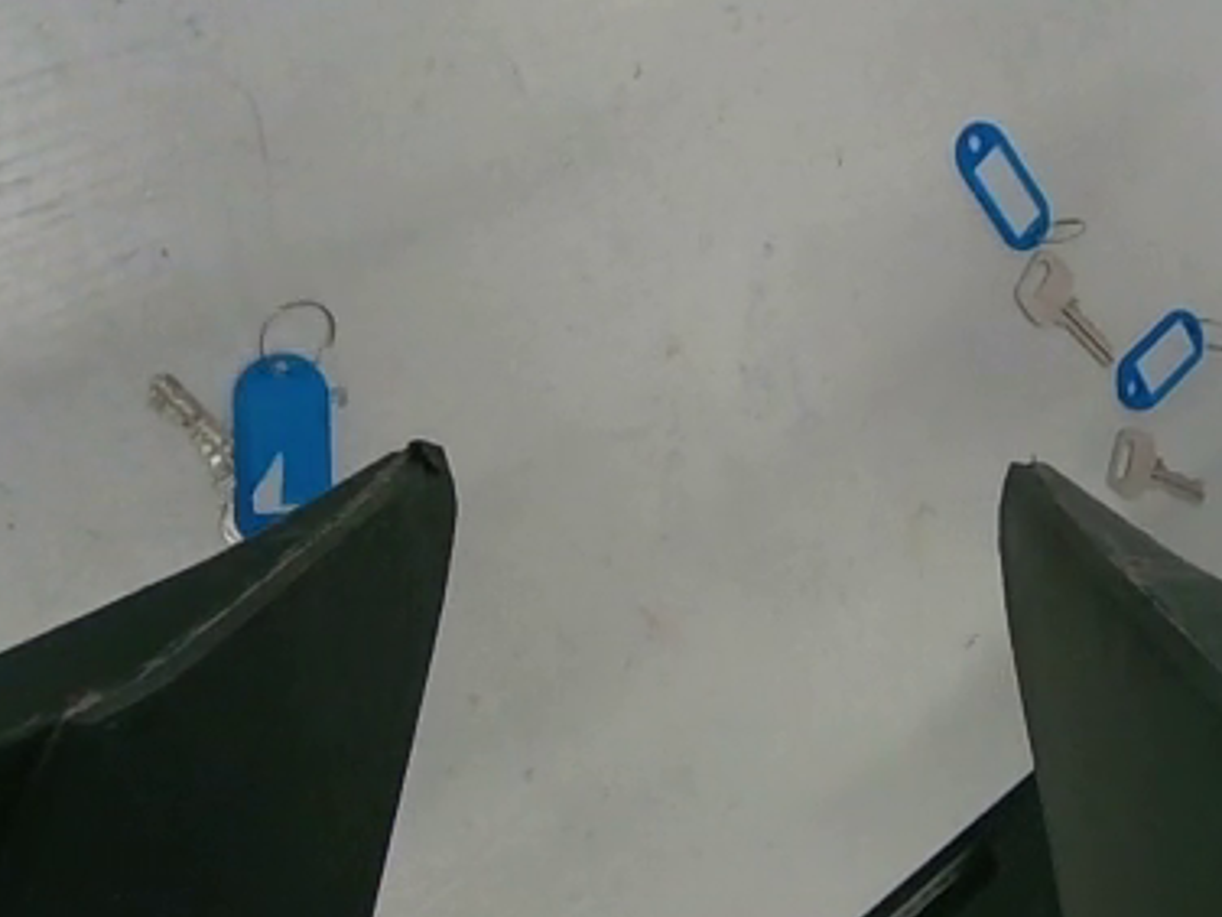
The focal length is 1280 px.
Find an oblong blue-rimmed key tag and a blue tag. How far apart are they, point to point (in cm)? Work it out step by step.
Oblong blue-rimmed key tag: at (1002, 183), depth ≈ 43.0 cm
Blue tag: at (281, 395), depth ≈ 30.5 cm
Offset across the image ≈ 20.6 cm
Depth offset = 43.0 - 30.5 = 12.5 cm
Straight-line distance = sqrt(offset across the image^2 + depth offset^2) = sqrt(20.6^2 + 12.5^2) = 24.1 cm
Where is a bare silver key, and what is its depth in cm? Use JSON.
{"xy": [1044, 291], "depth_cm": 44.1}
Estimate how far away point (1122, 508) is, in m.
0.464
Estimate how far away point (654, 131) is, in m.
0.360
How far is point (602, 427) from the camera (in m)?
0.352
